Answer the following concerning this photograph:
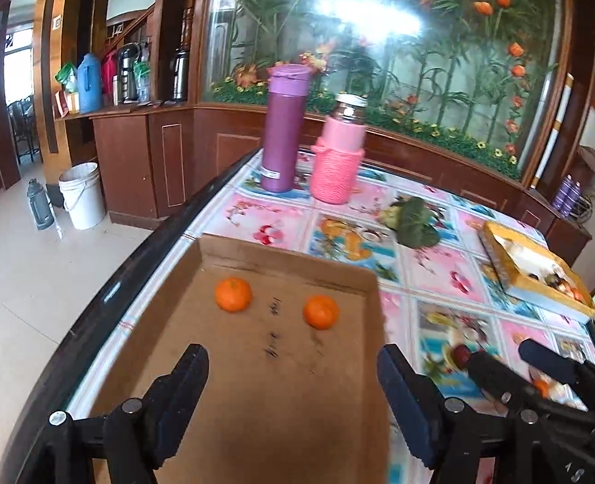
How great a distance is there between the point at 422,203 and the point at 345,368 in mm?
298

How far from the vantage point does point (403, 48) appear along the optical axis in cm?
101.4

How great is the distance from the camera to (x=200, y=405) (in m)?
0.186

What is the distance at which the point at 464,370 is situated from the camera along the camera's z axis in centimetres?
24.6

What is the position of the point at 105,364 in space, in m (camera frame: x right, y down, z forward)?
(-0.176, 0.107, 0.195)

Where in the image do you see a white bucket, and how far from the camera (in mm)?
(82,196), 1350 mm

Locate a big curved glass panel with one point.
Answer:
[386,47]

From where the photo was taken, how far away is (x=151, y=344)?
0.212 metres

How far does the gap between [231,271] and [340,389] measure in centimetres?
17.6

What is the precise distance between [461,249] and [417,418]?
0.458 metres

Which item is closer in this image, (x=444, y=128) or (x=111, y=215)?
(x=444, y=128)

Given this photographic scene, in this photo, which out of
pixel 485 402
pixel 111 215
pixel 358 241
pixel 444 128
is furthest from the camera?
pixel 111 215

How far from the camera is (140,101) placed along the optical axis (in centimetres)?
124.3

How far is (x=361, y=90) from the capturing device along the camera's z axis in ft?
3.882

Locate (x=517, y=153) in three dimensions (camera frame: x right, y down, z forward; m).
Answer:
(1.173, -0.513, 1.119)

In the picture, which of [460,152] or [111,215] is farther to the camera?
[111,215]

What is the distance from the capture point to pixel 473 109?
1.106 m

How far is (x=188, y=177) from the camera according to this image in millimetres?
1468

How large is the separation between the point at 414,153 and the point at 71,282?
1850mm

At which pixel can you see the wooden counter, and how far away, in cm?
(135, 161), 128.1 cm
